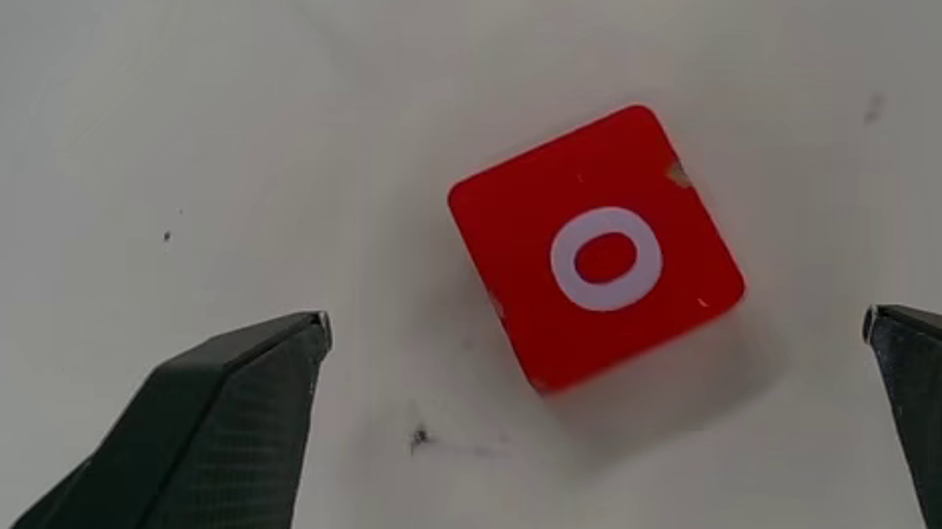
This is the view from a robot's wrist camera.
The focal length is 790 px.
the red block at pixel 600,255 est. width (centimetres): 3
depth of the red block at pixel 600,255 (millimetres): 112
